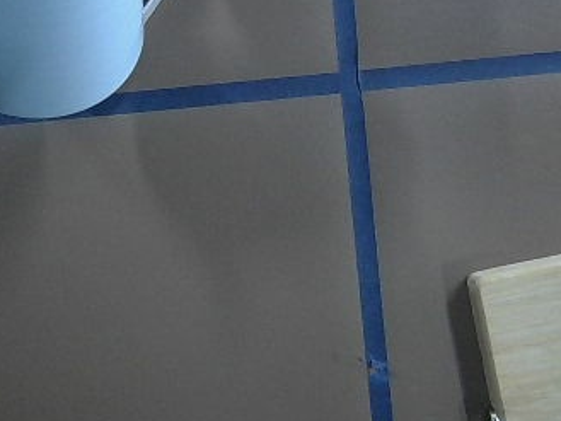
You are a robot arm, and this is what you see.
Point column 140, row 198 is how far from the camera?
around 36.1 centimeters
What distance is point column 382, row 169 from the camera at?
around 36.4 centimeters
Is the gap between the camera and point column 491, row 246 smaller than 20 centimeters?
no
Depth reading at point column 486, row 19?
around 36.2 centimeters
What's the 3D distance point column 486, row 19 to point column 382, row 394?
around 17.8 centimeters
